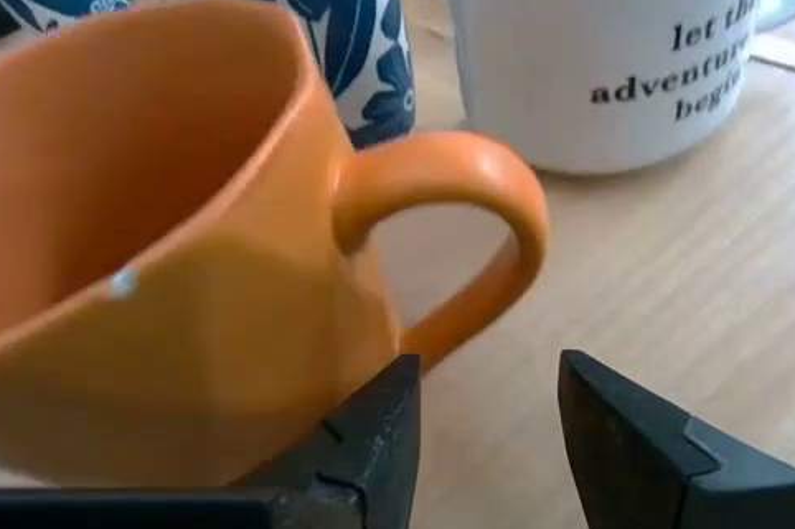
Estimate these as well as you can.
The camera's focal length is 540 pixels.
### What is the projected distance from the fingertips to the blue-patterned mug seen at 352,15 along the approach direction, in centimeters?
Approx. 15.5 cm.

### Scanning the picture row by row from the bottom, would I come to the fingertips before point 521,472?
No.

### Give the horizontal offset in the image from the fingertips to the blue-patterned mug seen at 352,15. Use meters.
Maybe 0.048 m left.

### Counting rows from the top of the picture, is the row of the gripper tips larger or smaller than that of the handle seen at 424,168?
The row number is larger for the gripper tips.

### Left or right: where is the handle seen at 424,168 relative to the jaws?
Going by the photo, left.

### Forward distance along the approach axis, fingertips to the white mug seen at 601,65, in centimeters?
The white mug seen at 601,65: 6.5 cm.

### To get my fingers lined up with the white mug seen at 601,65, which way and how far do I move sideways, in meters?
0.034 m right, more or less.

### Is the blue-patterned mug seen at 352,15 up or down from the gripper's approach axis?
It's up in the gripper's frame.

